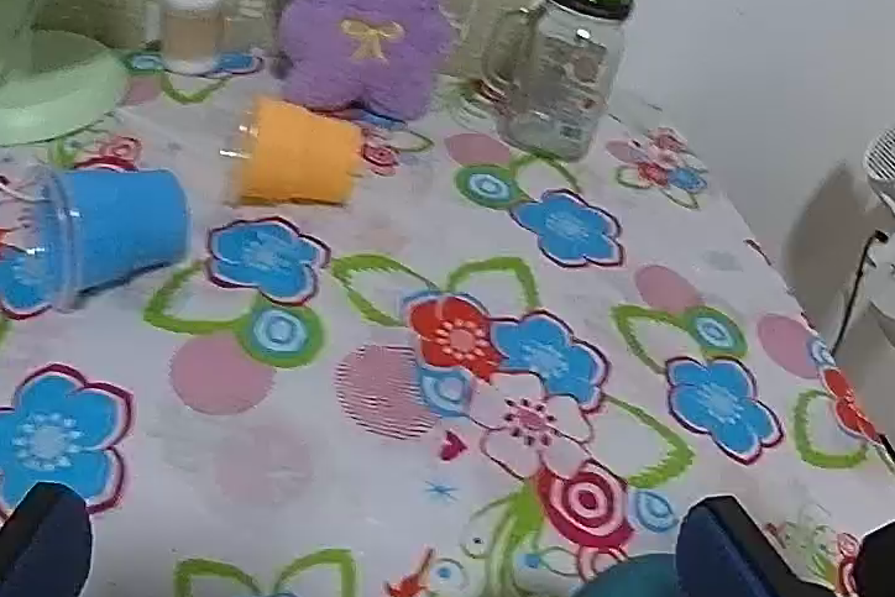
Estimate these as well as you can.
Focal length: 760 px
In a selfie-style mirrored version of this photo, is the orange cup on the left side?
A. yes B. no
B. no
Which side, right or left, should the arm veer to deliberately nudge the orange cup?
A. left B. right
A. left
